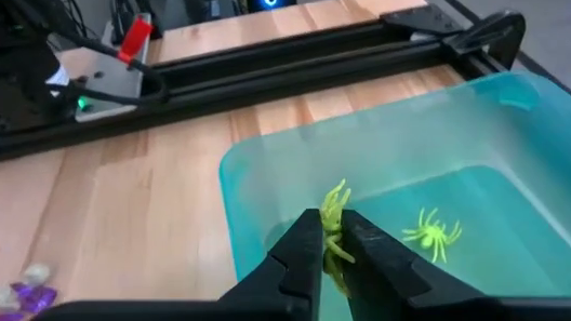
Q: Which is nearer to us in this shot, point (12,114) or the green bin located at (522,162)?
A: green bin located at (522,162)
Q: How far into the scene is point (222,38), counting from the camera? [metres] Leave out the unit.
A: 0.415
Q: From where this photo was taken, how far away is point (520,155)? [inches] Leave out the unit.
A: 8.5
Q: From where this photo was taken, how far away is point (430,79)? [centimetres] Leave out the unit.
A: 30.4
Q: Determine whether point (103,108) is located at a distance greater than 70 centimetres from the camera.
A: Nope
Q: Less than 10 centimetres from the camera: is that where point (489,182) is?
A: Nope
